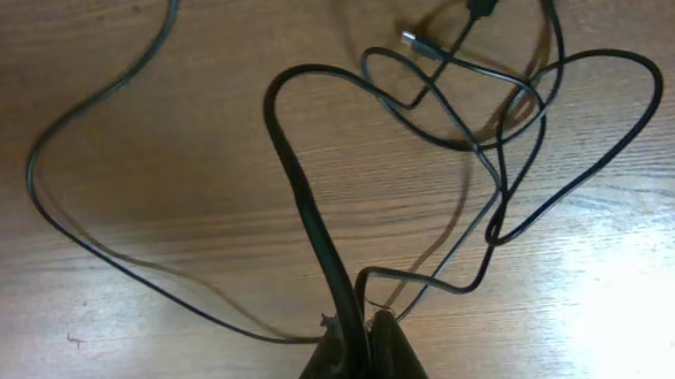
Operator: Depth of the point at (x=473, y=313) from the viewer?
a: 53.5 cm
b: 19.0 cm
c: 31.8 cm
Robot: c
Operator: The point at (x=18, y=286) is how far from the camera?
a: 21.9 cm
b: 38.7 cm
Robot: b
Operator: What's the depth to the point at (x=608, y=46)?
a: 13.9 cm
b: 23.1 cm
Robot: b
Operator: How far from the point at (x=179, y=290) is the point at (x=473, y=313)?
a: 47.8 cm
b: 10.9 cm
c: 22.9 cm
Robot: c
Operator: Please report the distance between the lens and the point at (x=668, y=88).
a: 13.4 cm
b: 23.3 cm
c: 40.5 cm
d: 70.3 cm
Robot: b
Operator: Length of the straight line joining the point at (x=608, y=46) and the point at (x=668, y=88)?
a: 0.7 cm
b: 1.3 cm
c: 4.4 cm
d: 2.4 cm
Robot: c
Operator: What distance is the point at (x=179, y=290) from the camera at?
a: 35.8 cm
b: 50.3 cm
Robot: a
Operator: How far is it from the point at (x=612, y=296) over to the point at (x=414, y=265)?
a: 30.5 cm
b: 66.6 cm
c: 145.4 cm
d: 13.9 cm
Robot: d
